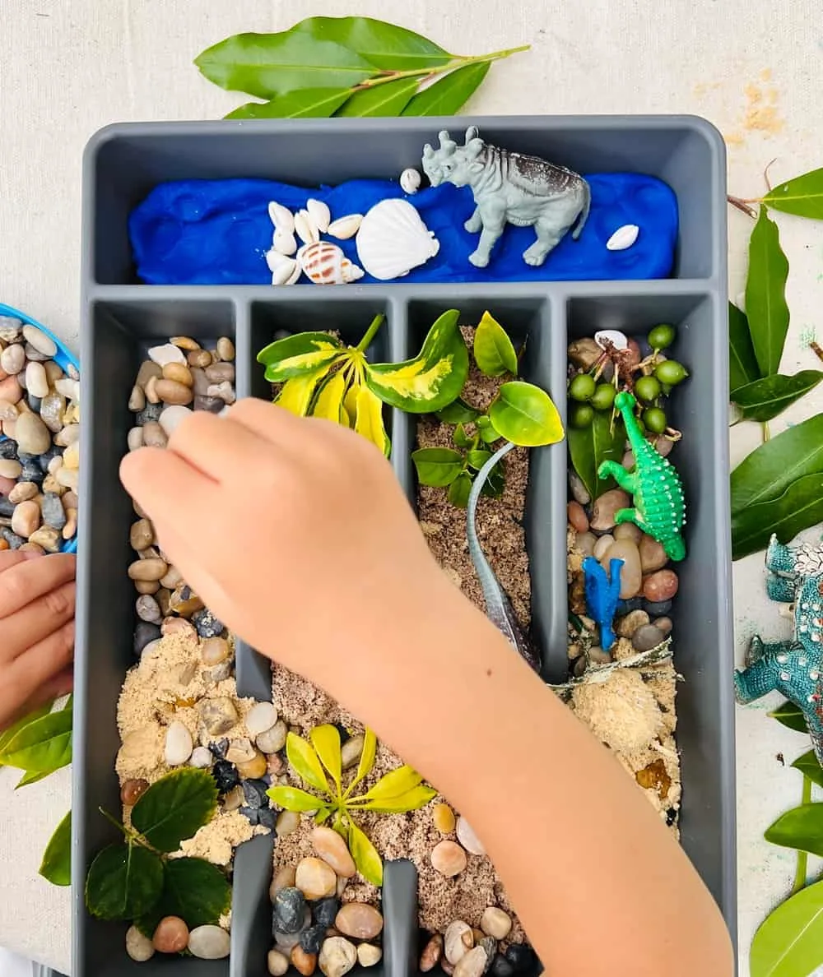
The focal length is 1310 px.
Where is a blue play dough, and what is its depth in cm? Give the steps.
Location: (243, 232)
Edges: (129, 232), (676, 232)
Size in the image = 676 − 129 = 547 px
Physical size ≈ 23.3 cm
Depth = focal length × physical size / size in the image = 1310 × 23.3 / 547 = 55.8 cm
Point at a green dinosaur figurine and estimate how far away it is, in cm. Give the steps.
Location: (648, 487)
Edges: (617, 396), (676, 559)
Size in the image = √((676 − 617)² + (559 − 396)²) = 173 px
Physical size ≈ 7.0 cm
Depth = focal length × physical size / size in the image = 1310 × 7.0 / 173 = 53.0 cm
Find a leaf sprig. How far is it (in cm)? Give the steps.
Location: (344, 69)
Edges: (197, 67), (526, 48)
Size in the image = √((526 − 197)² + (67 − 48)²) = 330 px
Physical size ≈ 14.6 cm
Depth = focal length × physical size / size in the image = 1310 × 14.6 / 330 = 58.0 cm
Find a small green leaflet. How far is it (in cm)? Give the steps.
Location: (767, 295)
Edges: (764, 207), (769, 375)
Size in the image = √((769 − 764)² + (375 − 207)²) = 168 px
Physical size ≈ 7.4 cm
Depth = focal length × physical size / size in the image = 1310 × 7.4 / 168 = 57.7 cm
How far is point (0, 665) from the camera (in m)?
0.544
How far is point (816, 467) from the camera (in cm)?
57.3
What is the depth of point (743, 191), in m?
0.593
